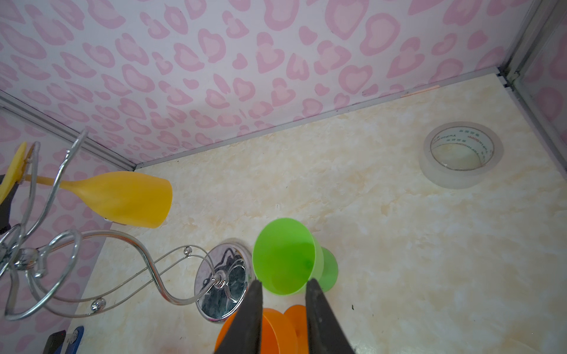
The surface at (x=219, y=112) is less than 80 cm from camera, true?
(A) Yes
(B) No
A
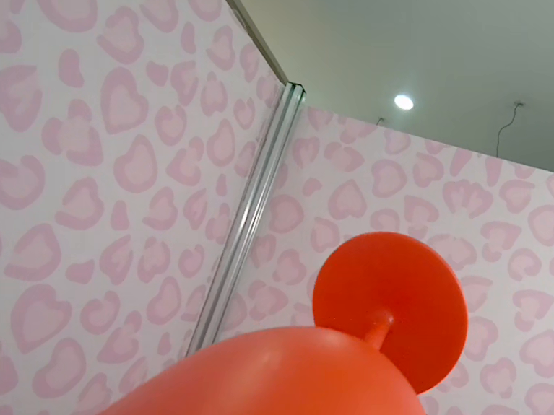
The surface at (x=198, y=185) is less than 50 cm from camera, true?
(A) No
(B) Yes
A
